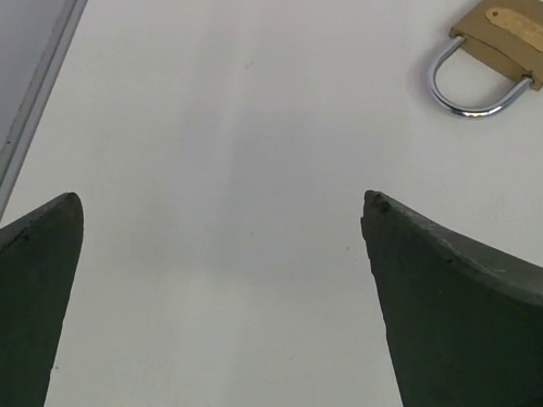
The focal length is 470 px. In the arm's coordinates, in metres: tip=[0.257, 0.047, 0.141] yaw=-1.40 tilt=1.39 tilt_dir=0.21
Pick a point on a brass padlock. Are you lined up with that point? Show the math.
Brass padlock: pixel (520, 35)
Going straight down, the gripper lands at: (275, 291)
Error right in the picture ≈ 0.165 m
Error up in the picture ≈ 0.143 m
Picture right, in the arm's axes = (cos(yaw), sin(yaw)) = (cos(-1.40), sin(-1.40)) = (0.170, -0.985)
Picture up, in the arm's axes = (-sin(yaw), cos(yaw)) = (0.985, 0.170)
Move = error right · picture right + error up · picture up = 0.165 · (0.170, -0.985) + 0.143 · (0.985, 0.170) = (0.169, -0.138) m
Goal = tip + move = (0.257, 0.047) + (0.169, -0.138) = (0.426, -0.091) m
Distance to move = √(0.169² + (-0.138)²) = 0.218 m
Lined up (within 0.02 m)? 0.218 ≥ 0.02, so no
